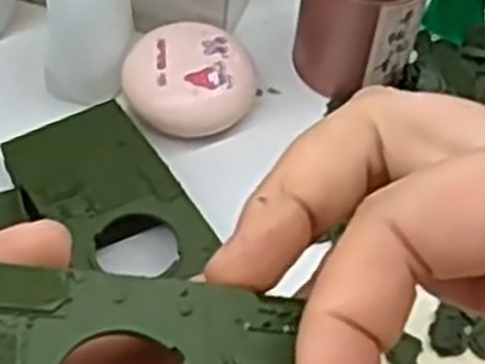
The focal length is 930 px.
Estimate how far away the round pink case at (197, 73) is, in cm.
34.5
